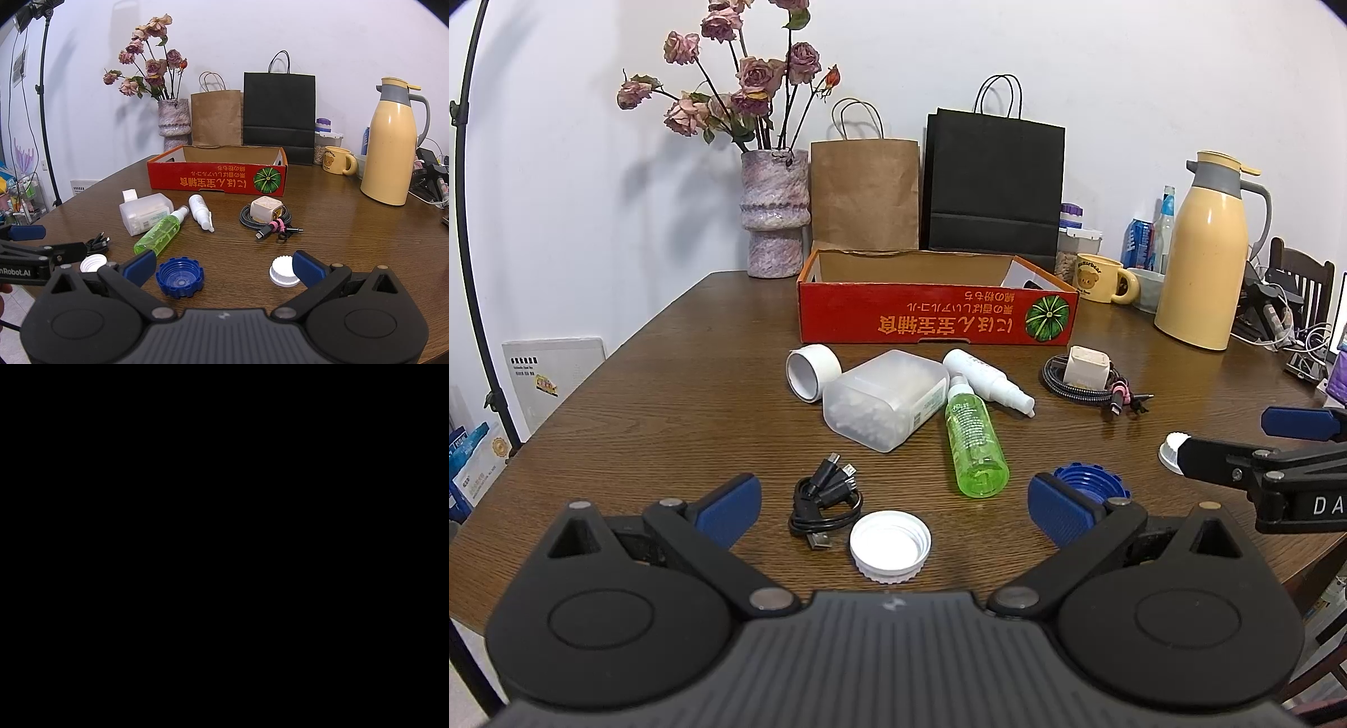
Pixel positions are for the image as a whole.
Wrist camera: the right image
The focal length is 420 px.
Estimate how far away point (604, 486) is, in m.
0.231
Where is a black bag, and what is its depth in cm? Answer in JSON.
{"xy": [994, 179], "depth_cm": 68.7}
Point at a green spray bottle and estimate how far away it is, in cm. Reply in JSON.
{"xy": [974, 443], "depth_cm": 25.5}
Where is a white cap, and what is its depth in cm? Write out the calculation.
Position in the image: (890, 539)
Opposite edges: (848, 546), (932, 546)
Apparent size = 932 - 848 = 84 px
True size ≈ 4.1 cm
Depth = focal length * true size / apparent size = 420 * 4.1 / 84 = 20.5 cm
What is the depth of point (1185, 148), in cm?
75.4
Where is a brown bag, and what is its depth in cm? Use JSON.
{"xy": [865, 193], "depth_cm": 72.6}
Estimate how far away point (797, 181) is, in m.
0.672
